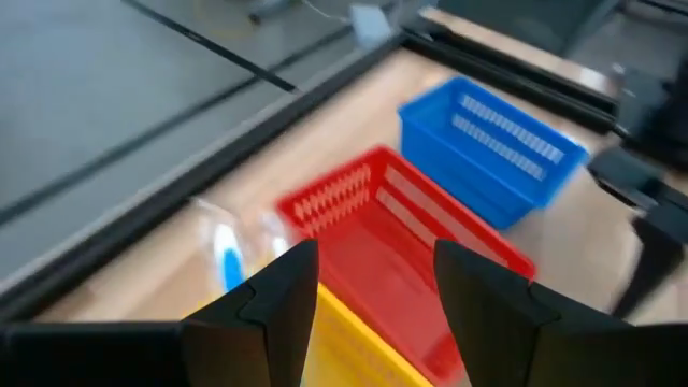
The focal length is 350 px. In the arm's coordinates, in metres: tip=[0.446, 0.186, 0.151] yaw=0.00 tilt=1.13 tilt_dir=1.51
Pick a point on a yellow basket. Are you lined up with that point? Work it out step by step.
Yellow basket: pixel (352, 359)
Where the gripper would land if it went straight down: below the image
Gap right in the image ≈ 0.011 m
Gap up in the image ≈ 0.015 m
Image right, in the arm's axes = (cos(yaw), sin(yaw)) = (cos(0.00), sin(0.00)) = (1.000, 0.000)
Image up, in the arm's axes = (-sin(yaw), cos(yaw)) = (0.000, 1.000)
Move = gap right * image right + gap up * image up = 0.011 * (1.000, 0.000) + 0.015 * (0.000, 1.000) = (0.011, 0.015) m
Goal = tip + move = (0.446, 0.186) + (0.011, 0.015) = (0.457, 0.201) m
Distance to move = sqrt(0.011^2 + 0.015^2) = 0.019 m
Lined up (within 0.02 m)? 0.019 < 0.02, so yes
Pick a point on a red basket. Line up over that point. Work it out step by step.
Red basket: pixel (376, 213)
Where the gripper would land if it went straight down: below the image
Gap right in the image ≈ 0.035 m
Gap up in the image ≈ 0.146 m
Image right, in the arm's axes = (cos(yaw), sin(yaw)) = (cos(0.00), sin(0.00)) = (1.000, 0.000)
Image up, in the arm's axes = (-sin(yaw), cos(yaw)) = (0.000, 1.000)
Move = gap right * image right + gap up * image up = 0.035 * (1.000, 0.000) + 0.146 * (0.000, 1.000) = (0.035, 0.146) m
Goal = tip + move = (0.446, 0.186) + (0.035, 0.146) = (0.481, 0.332) m
Distance to move = sqrt(0.035^2 + 0.146^2) = 0.150 m
Lined up before the move (within 0.02 m)? 0.150 >= 0.02, so no
